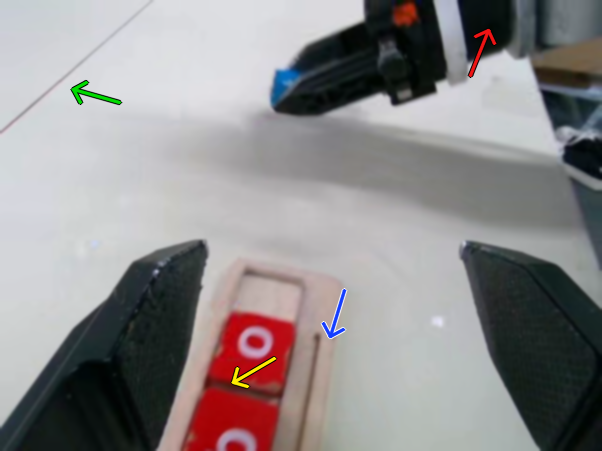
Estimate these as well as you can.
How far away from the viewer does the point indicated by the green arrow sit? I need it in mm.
The distance from the camera to the point indicated by the green arrow is 274 mm.
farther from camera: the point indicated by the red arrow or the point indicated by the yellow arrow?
Of the point indicated by the red arrow and the point indicated by the yellow arrow, the more remote from the camera is the point indicated by the red arrow.
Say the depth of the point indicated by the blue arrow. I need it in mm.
The camera is separated from the point indicated by the blue arrow by 175 mm.
